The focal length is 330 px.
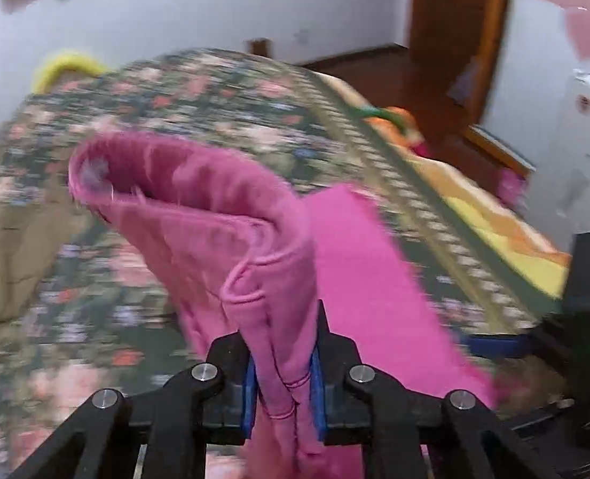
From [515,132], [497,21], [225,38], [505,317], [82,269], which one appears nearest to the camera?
[505,317]

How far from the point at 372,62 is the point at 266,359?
230.2 centimetres

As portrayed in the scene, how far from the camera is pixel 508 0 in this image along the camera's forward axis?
2.547 feet

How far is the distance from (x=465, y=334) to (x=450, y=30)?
6.984 feet

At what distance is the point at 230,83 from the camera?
1.706ft

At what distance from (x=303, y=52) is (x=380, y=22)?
0.684 metres

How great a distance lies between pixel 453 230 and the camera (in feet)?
1.083

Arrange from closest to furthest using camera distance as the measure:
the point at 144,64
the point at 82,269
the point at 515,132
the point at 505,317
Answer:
1. the point at 505,317
2. the point at 82,269
3. the point at 144,64
4. the point at 515,132

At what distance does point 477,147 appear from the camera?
4.357 ft

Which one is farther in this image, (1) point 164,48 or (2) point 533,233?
(1) point 164,48

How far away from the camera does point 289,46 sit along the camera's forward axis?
164.2cm

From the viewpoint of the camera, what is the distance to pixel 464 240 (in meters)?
0.321

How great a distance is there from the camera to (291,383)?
0.092m

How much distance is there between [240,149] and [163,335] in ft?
0.818

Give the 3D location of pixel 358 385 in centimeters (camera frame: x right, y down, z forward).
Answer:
(1.6, 3.6, 7.4)

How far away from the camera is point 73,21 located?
90.2 centimetres

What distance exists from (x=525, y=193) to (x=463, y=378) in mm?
940

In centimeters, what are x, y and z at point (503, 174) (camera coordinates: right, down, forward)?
(91.7, -27.3, 120.8)

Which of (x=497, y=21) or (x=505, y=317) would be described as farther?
(x=497, y=21)

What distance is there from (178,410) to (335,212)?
0.275 m

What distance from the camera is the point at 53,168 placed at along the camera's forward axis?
0.487 m

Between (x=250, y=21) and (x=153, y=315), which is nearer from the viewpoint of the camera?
(x=153, y=315)

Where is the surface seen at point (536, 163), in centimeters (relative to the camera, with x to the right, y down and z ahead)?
(103.3, -30.9, 109.1)
